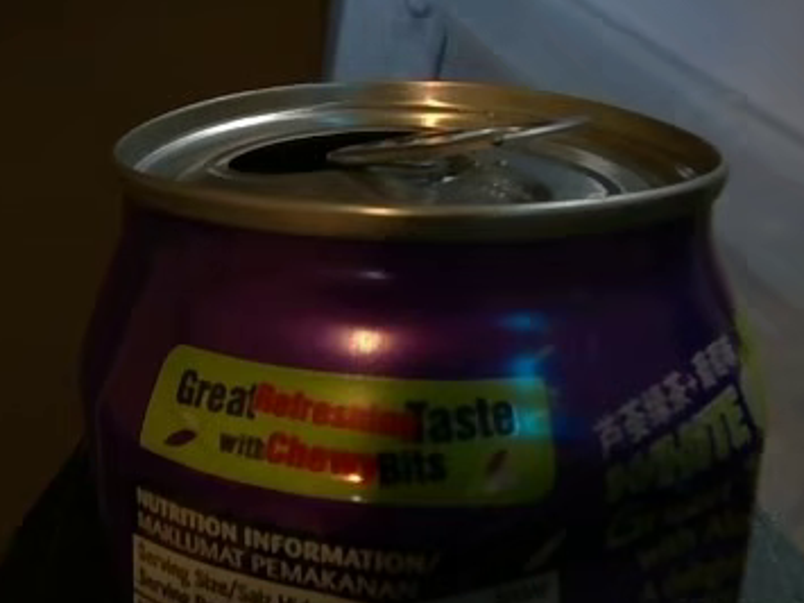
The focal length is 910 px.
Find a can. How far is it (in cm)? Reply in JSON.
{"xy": [420, 391], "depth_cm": 5.6}
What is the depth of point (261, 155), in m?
0.078
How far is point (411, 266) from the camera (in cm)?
5.6
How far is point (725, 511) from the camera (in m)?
0.062
